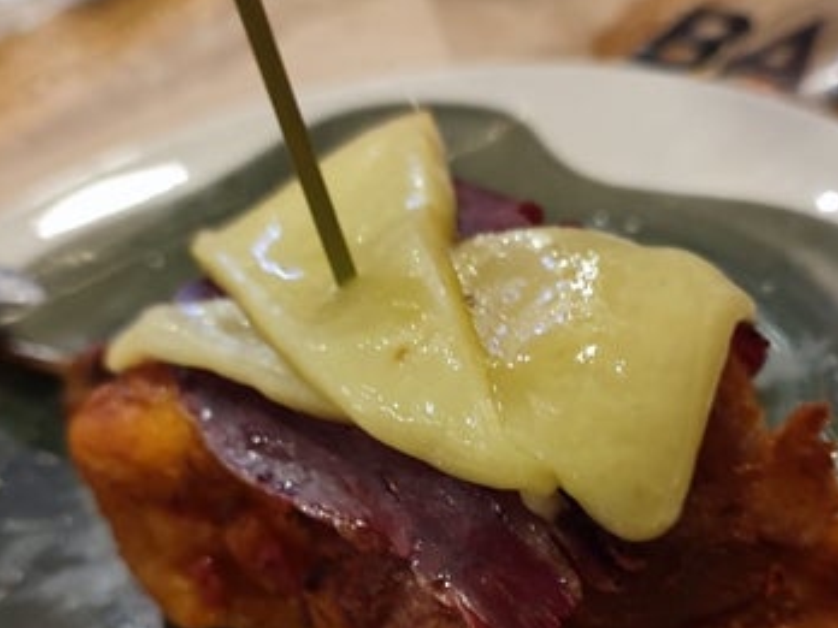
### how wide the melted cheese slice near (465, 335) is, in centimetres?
Probably around 3.8 centimetres.

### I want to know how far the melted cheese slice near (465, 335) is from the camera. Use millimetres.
I'd say 256 millimetres.

